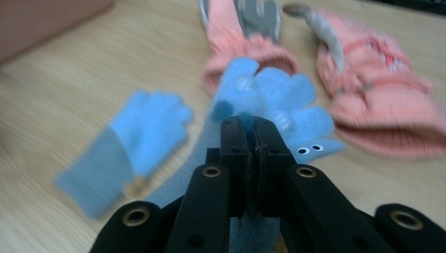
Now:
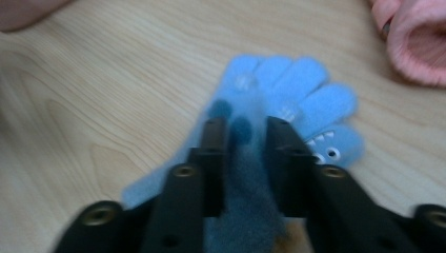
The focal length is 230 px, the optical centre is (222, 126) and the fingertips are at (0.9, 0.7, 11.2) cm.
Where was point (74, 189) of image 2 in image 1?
[8, 177]
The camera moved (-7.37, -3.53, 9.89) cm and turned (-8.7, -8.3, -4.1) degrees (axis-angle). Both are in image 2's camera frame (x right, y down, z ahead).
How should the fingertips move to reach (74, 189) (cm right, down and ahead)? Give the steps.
Match in image 1: (8, 177)
Lens distortion: small
Without the rotation = (8, 177) rotated by (8.7, 8.3, 4.1) degrees = (64, 125)
Parallax in y = 125 - 189 = -64 px
Pixels from centre = 125 - 126 = -1 px
Depth = (focal length × move down - pixels from centre × move ahead) / parallax = (230 × (-3.53) - (-1) × 9.89) / (-64) = (-811.9 - (-9.89)) / (-64) = -802.01 / (-64) = 12.5 cm
Right of the camera ≈ -8.2 cm
Down from the camera ≈ 3.5 cm
Offset = (right, down, depth) - fingertips = (-8.2, 3.5, 12.5) - (0.9, 0.7, 11.2) = (-9.1, 2.8, 1.3) cm
If I closed now, would that point be between the fingertips? no
